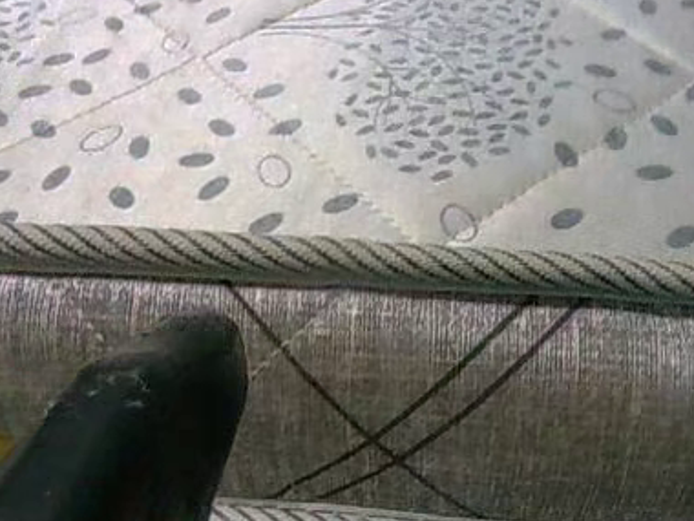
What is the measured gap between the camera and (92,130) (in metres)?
0.206

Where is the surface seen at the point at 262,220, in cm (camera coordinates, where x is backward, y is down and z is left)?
(-17.9, -0.9, 2.0)

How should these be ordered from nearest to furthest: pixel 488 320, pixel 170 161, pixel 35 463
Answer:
pixel 35 463 < pixel 488 320 < pixel 170 161

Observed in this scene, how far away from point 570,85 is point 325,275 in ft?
0.296

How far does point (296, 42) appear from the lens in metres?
0.223

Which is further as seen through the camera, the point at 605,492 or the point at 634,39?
the point at 634,39

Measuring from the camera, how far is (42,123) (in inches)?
8.26

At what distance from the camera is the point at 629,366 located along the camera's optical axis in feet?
0.505

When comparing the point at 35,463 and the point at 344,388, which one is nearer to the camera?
the point at 35,463

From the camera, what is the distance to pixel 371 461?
172mm

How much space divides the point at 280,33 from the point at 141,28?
43 mm

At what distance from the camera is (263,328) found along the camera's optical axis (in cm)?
16.6

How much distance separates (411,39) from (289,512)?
0.446 feet

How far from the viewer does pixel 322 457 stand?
0.174 m

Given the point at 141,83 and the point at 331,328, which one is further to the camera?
the point at 141,83

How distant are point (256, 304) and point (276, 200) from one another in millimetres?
29

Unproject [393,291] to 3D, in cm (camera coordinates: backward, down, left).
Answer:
(-16.3, 0.7, -1.0)

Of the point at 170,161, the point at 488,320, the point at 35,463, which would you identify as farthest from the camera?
the point at 170,161

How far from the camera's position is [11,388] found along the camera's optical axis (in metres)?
0.179

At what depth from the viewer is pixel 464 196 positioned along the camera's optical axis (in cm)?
17.8

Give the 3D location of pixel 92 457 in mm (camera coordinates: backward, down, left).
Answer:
(-66, 17, 22)

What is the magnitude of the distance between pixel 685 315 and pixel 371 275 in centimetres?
6.9

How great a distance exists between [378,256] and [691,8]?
0.134m
